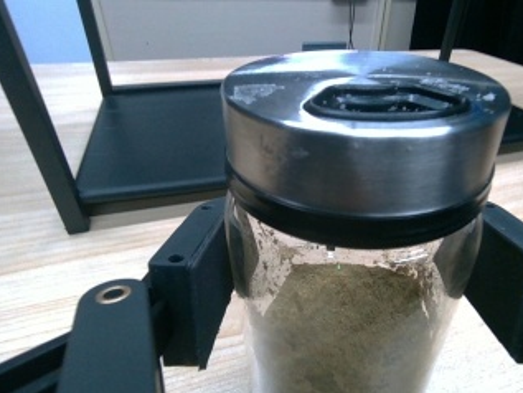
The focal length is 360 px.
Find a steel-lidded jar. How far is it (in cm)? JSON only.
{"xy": [363, 129], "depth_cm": 5.7}
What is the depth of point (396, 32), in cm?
170.9
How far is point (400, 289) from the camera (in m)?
0.071
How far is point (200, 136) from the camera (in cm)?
29.3
